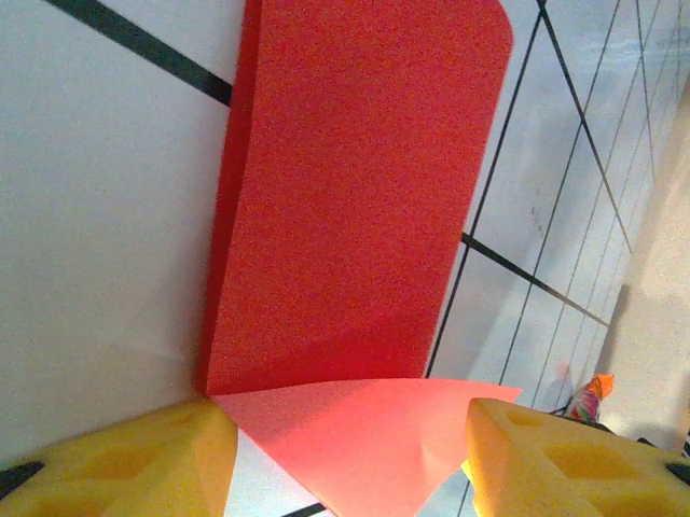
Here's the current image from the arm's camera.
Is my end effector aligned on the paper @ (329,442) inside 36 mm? Yes
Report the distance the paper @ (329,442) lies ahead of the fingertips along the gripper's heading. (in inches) Around 0.4 in forward.
